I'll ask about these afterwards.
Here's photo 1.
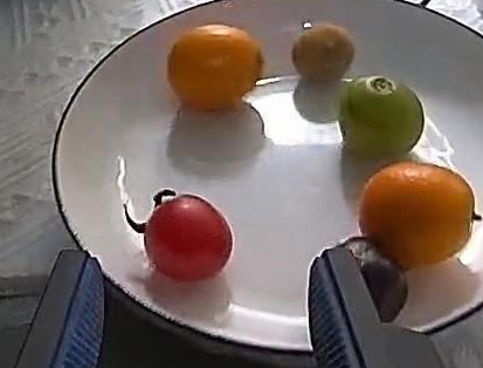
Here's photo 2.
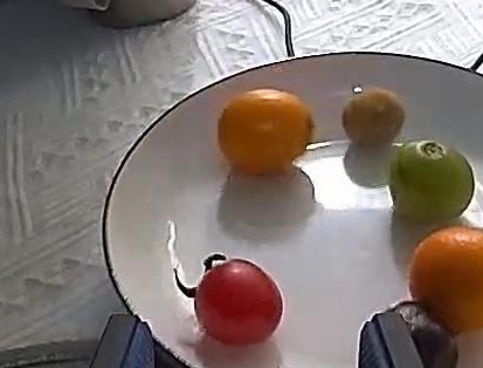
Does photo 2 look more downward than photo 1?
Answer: no
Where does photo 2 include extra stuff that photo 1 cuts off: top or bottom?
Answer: top
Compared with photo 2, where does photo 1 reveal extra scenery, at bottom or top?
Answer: bottom
